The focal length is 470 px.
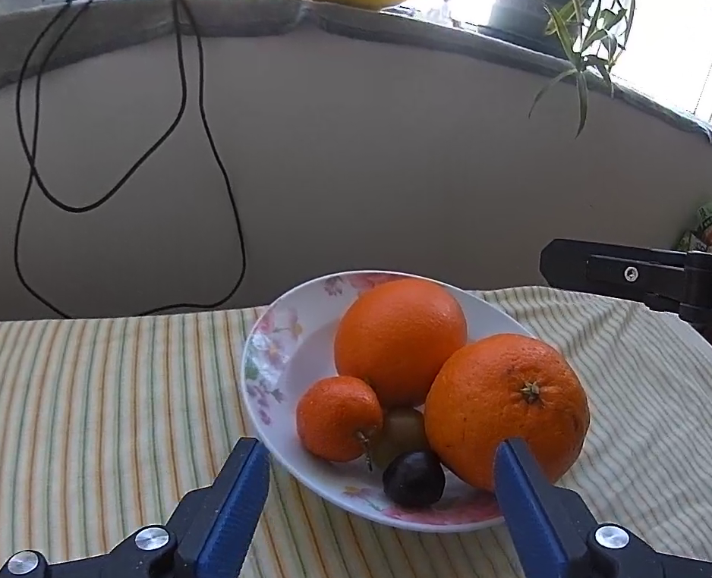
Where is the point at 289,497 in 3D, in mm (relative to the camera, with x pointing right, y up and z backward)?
(-32, -96, -200)

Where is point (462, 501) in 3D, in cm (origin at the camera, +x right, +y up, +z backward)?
(4.6, -9.3, -18.5)

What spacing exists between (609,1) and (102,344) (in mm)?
584

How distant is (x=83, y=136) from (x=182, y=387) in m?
0.278

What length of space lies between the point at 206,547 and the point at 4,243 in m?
0.476

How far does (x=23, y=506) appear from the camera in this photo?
159 mm

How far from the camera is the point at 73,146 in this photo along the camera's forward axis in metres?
0.362

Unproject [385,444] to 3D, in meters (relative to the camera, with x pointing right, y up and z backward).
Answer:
(0.012, -0.067, -0.195)

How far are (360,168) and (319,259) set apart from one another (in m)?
0.117

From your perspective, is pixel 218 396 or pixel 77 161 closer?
pixel 218 396

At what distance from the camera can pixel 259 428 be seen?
0.623ft

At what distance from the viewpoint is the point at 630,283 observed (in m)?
0.141

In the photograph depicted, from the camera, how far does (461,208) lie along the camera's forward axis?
548mm

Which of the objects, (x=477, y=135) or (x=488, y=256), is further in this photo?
(x=488, y=256)

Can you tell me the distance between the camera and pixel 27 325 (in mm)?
251

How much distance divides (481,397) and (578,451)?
0.052 m

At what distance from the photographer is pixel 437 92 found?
450mm

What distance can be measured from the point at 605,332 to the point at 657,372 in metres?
0.057

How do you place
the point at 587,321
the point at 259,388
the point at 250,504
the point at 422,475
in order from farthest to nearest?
the point at 587,321 → the point at 259,388 → the point at 422,475 → the point at 250,504

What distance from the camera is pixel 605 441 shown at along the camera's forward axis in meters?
0.254

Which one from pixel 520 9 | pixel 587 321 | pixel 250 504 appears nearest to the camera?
pixel 250 504

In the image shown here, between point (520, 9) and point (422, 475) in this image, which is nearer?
point (422, 475)

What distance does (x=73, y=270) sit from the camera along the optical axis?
43.2 centimetres
